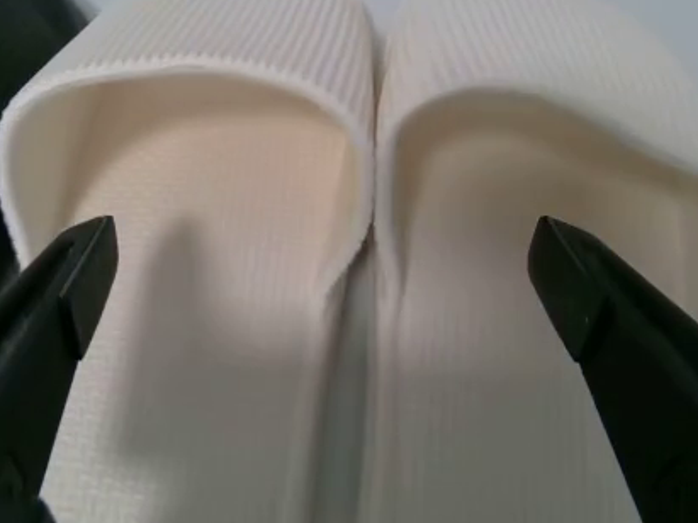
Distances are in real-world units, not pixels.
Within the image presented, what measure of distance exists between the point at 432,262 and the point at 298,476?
2.95 inches

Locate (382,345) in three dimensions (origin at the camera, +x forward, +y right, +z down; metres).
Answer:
(0.167, 0.010, 0.025)

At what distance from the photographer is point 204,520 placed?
14.0cm

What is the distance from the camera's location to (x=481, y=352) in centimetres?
16.5

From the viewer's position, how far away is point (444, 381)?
0.533ft

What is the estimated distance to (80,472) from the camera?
140 mm

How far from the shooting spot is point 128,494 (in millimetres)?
140

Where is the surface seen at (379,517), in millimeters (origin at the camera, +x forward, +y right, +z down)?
(147, 8, 68)

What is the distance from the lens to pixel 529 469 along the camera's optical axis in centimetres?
15.2

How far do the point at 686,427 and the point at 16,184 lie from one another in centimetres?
15.3

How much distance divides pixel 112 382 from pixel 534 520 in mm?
119

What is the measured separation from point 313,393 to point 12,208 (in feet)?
0.320

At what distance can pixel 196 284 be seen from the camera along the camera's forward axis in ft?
0.553

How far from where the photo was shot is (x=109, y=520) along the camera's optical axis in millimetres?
137

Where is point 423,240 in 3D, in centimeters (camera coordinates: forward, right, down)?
(17.8, 2.3, -0.7)

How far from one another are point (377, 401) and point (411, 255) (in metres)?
0.046

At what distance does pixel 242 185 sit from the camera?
0.182 metres

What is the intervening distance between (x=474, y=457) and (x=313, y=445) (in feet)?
0.144
